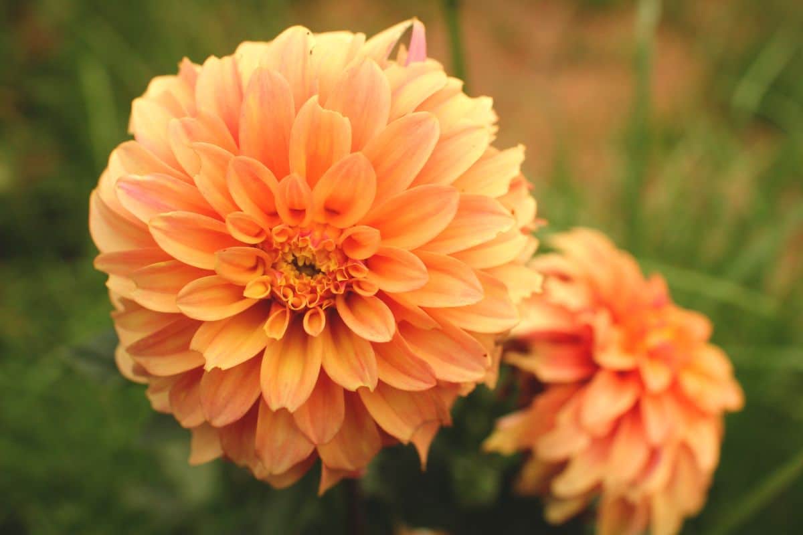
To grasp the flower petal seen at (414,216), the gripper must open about 0.014 meters.
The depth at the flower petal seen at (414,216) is 0.307 meters.
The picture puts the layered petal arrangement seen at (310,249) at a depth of 0.322 meters.
